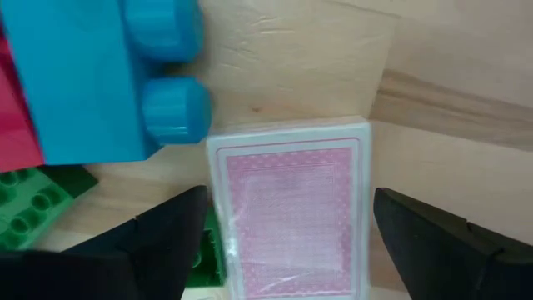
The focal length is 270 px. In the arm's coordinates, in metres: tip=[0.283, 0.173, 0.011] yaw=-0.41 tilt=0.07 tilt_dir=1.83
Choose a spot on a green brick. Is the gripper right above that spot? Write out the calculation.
Green brick: at (39, 190)
Going straight down, the gripper lands at: (290, 175)
Gap right in the picture ≈ -0.106 m
Gap up in the picture ≈ 0.001 m
Picture right, in the arm's axes = (cos(yaw), sin(yaw)) = (cos(-0.41), sin(-0.41)) = (0.917, -0.399)
Picture up, in the arm's axes = (-sin(yaw), cos(yaw)) = (0.399, 0.917)
Move = gap right · picture right + gap up · picture up = -0.106 · (0.917, -0.399) + 0.001 · (0.399, 0.917) = (-0.097, 0.043) m
Target = tip + move = (0.283, 0.173) + (-0.097, 0.043) = (0.186, 0.216) m
Distance to move = √((-0.097)² + 0.043²) = 0.106 m
Lined up (within 0.02 m)? 0.106 ≥ 0.02, so no
